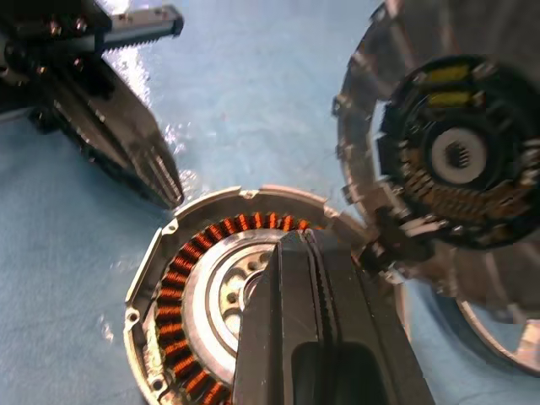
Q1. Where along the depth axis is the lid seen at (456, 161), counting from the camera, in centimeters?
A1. 9.6 centimeters

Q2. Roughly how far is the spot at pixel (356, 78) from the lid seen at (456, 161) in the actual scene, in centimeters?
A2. 4.2 centimeters

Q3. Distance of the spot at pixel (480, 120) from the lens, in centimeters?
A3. 8.7 centimeters

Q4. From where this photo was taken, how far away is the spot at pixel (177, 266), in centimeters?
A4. 12.1 centimeters

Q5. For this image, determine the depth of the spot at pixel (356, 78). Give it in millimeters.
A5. 112 millimeters

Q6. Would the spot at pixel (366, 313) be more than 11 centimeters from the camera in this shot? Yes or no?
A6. No

